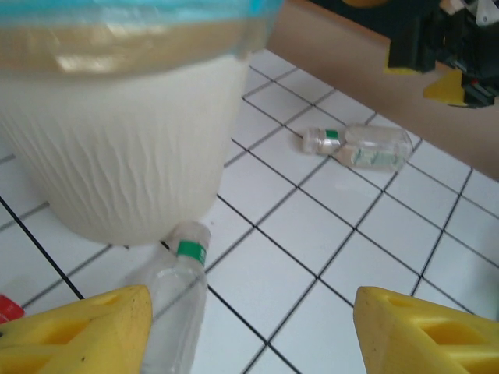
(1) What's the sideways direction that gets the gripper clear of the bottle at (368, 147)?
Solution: left
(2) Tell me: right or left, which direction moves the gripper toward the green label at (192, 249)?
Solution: left
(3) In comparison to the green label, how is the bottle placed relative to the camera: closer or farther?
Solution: farther
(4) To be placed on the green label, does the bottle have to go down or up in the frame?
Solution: down
